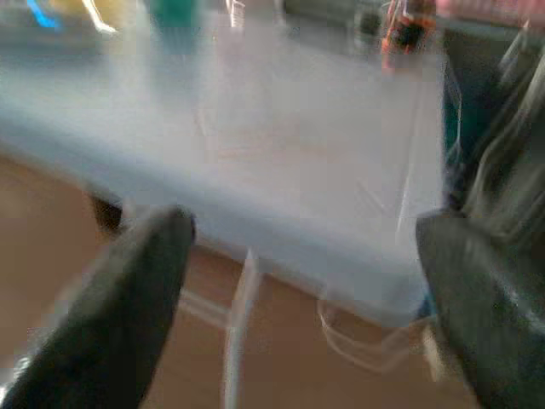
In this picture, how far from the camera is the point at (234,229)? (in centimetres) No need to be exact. 20 centimetres
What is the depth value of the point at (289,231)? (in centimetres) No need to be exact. 19 centimetres
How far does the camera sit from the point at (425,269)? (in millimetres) 96 millimetres
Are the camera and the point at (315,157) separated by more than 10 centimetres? Yes
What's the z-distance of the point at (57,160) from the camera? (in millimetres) 230 millimetres
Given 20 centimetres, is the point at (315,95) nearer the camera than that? No
